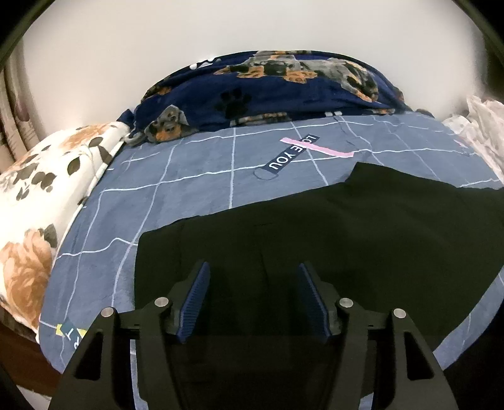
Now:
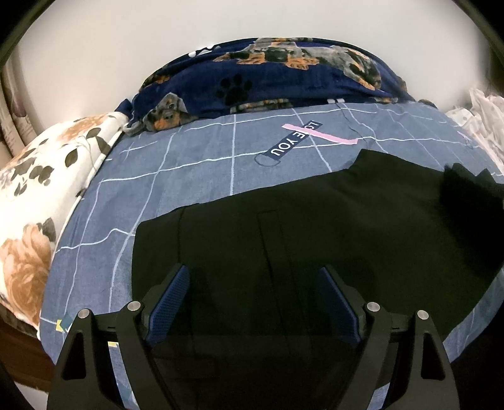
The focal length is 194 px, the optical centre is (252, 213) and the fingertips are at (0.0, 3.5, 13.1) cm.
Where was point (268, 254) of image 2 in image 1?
[264, 265]
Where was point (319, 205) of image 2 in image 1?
[315, 218]
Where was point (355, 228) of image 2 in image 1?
[349, 239]
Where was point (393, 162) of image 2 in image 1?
[388, 174]
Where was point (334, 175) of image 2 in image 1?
[330, 188]
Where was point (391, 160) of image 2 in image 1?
[386, 172]
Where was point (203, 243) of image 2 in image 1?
[204, 254]
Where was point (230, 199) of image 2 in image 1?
[229, 212]
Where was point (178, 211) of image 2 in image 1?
[179, 222]
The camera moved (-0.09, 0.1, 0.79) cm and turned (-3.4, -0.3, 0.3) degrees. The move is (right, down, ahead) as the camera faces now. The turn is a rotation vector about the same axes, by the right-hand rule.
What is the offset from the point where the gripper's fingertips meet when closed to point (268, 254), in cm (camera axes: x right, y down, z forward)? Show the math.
Match in image 1: (264, 265)
Lens distortion: small
Corrected for the turn = (264, 265) rotated by (3.4, 0.3, -0.3) degrees = (265, 253)
Parallax in x = 265 − 268 = -3 px, too small to triangulate
Depth ≈ 13.8 cm
Right of the camera = (x − centre x) × depth / focal length = (268 − 252) × 13.8 / 194 = 1.1 cm
Down from the camera = (y − centre y) × depth / focal length = (254 − 213) × 13.8 / 194 = 2.9 cm
Offset = (right, down, depth) − fingertips = (1.1, 2.9, 13.8) − (0.0, 3.5, 13.1) = (1.1, -0.6, 0.7) cm
Between the fingers? maybe
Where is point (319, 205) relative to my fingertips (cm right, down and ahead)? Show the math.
Match in image 1: (315, 218)
Lens distortion: small
Corrected for the turn = (315, 218) rotated by (3.4, 0.3, -0.3) degrees = (316, 206)
Parallax in x = 316 − 319 = -3 px, too small to triangulate
Depth ≈ 16.5 cm
Right of the camera ≈ 5.9 cm
Down from the camera ≈ -0.7 cm
Offset = (right, down, depth) − fingertips = (5.9, -0.7, 16.5) − (0.0, 3.5, 13.1) = (5.9, -4.2, 3.4) cm
Between the fingers? no
